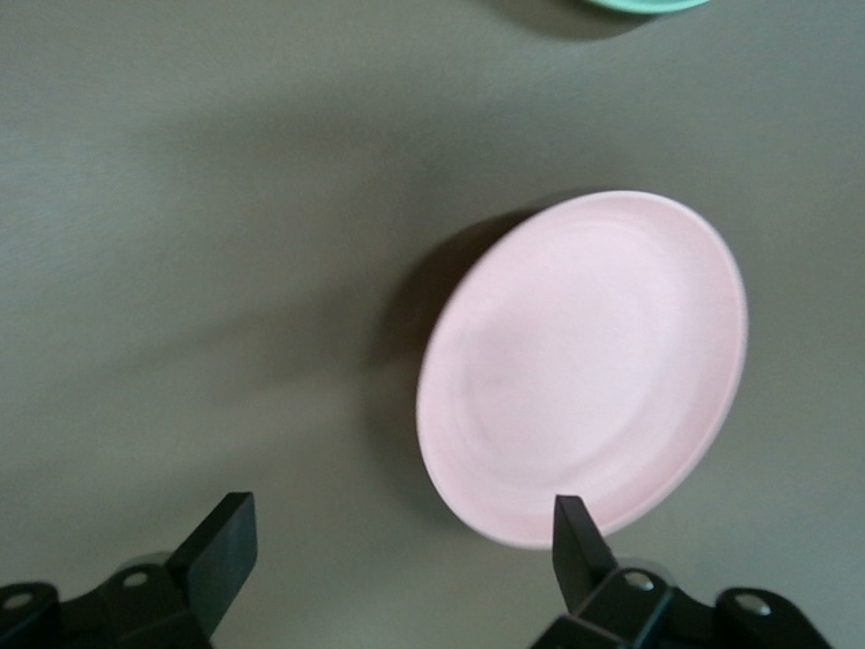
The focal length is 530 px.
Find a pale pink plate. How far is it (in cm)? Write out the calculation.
Pixel: (583, 361)
Endpoints: (457, 514), (707, 223)
Span in the image = sqrt((707 - 457)^2 + (514 - 223)^2) = 384 px
Physical span ≈ 19.8 cm
Depth = focal length * physical span / span in the image = 530 * 19.8 / 384 = 27.3 cm
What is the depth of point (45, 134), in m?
0.194
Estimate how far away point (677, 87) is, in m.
0.276
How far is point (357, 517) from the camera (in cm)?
28.3
